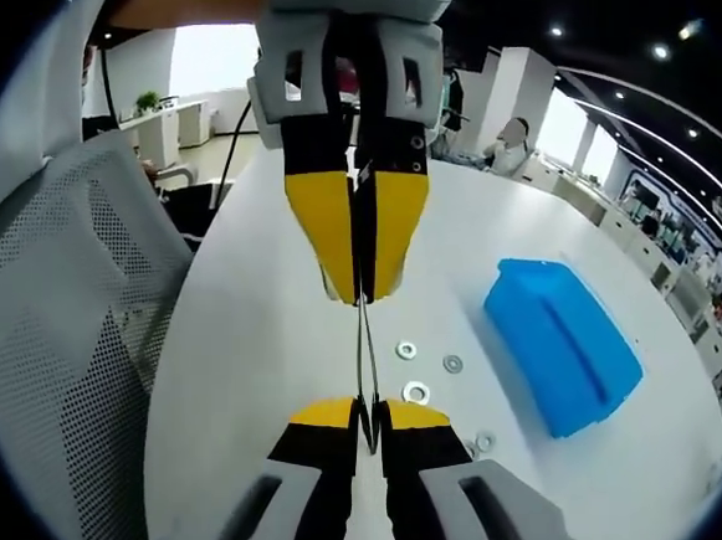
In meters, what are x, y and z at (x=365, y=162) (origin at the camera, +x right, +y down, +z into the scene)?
(0.002, -0.041, 0.093)

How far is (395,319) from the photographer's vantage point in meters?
0.212

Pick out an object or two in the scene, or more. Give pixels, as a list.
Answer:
- blue container (564, 344)
- mesh chair (61, 312)

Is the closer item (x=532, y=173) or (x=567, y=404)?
(x=567, y=404)

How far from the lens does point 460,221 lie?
391 mm

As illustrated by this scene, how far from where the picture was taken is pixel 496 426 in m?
0.143

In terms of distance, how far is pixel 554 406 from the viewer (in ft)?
0.454

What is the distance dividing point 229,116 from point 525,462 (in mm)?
4532

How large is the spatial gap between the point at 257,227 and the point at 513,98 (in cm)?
409.5

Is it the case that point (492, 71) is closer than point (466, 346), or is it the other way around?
point (466, 346)

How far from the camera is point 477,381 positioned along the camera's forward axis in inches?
6.79

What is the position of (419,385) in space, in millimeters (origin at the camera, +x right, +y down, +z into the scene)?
(40, 80, 165)

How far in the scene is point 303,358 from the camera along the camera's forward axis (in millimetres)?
170

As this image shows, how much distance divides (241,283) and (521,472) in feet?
0.876

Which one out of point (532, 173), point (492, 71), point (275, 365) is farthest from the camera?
point (492, 71)

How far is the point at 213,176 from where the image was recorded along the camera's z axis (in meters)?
2.125

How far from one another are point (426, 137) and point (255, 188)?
0.340m

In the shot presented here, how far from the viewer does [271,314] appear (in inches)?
7.62
